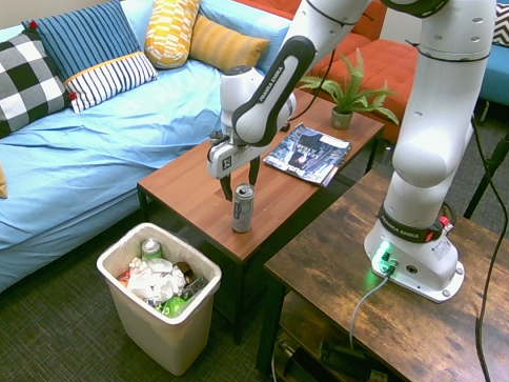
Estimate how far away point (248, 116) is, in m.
0.843
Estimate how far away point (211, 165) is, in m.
0.998
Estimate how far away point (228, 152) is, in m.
0.999
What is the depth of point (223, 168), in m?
1.007
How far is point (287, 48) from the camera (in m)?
0.769
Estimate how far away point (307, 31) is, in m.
0.760
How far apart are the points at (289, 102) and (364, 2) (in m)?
0.266
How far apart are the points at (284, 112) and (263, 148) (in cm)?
22.3
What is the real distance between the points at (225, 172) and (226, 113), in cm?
14.7
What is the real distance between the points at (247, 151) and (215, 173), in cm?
10.9
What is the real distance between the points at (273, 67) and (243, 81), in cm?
14.3
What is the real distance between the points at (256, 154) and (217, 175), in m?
0.136
